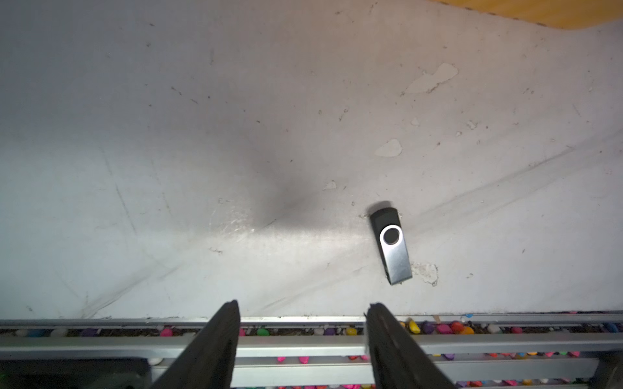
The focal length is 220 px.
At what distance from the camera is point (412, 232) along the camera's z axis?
162mm

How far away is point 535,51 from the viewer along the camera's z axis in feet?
0.45

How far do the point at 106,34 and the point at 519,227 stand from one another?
0.983 feet

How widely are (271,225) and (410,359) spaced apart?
10.8 centimetres

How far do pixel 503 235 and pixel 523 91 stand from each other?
3.81 inches

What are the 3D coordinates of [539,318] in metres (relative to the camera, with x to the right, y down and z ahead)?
(0.223, 0.114, 0.209)

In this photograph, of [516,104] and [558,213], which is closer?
[516,104]

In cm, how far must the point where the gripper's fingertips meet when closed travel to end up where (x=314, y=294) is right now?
7.7

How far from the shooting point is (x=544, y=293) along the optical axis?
0.18 metres

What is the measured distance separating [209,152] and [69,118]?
3.22 inches

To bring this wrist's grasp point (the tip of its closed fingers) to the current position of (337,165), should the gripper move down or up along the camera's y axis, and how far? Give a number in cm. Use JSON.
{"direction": "up", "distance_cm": 6.7}

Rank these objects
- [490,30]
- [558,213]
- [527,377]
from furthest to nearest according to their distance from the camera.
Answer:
1. [527,377]
2. [558,213]
3. [490,30]

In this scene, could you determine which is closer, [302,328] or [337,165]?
[337,165]

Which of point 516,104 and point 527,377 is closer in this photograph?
point 516,104

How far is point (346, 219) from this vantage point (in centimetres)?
15.6

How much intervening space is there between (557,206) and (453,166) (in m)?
0.09

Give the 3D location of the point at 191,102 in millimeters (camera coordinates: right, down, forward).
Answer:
(-69, -50, 133)

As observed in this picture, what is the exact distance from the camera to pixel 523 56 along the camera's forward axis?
0.455ft

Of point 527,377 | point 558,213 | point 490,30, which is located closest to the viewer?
point 490,30

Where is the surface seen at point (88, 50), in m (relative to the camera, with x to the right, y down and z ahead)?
(-0.123, -0.075, 0.123)

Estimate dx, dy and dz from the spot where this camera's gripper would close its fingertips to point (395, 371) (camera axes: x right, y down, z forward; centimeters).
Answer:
(2.9, 0.4, -2.4)

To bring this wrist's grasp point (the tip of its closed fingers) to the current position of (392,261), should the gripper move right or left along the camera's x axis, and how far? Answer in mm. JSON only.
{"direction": "right", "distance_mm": 61}

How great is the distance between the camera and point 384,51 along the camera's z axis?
13.3 cm

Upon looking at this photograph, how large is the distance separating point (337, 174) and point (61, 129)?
171 millimetres

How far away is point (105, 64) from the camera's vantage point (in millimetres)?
125

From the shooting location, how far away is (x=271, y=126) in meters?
0.14

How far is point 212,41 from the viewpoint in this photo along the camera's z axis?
126 mm
